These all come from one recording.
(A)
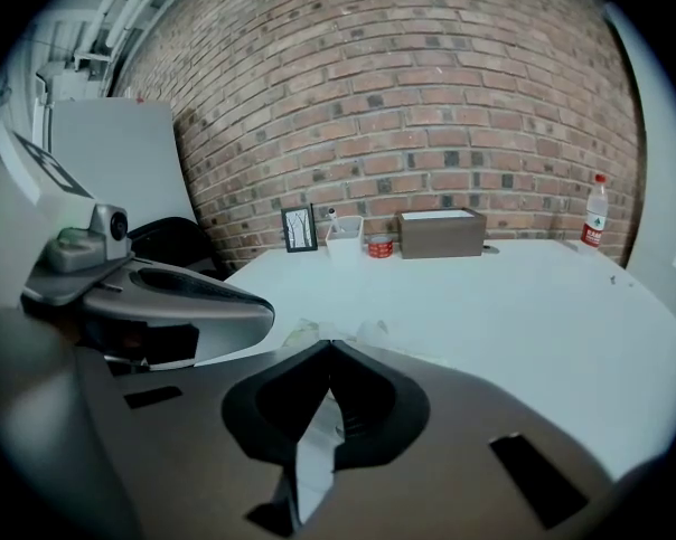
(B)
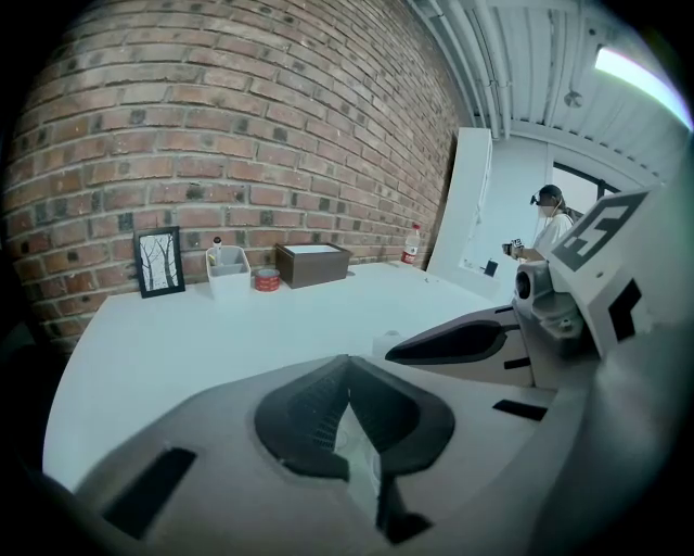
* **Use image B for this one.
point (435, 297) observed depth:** 0.542 m.
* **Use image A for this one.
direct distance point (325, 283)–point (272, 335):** 0.156 m.
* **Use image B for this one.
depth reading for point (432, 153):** 0.847 m.
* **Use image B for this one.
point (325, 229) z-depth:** 0.567 m.
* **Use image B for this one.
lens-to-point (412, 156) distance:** 0.731 m.
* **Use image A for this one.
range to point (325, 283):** 0.363 m.
